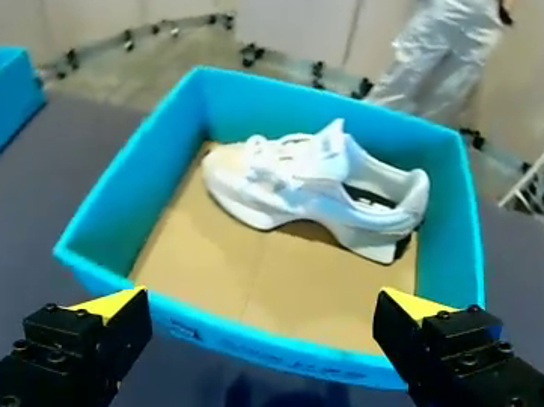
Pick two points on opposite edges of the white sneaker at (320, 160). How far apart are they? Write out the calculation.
Physical span ≈ 11.7 cm
Edge pixels: (304, 220), (331, 122)
Span in pixels = √((331 - 304)² + (220 - 122)²) = 102 px
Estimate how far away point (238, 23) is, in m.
2.053
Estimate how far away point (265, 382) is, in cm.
29.1
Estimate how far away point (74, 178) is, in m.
0.450
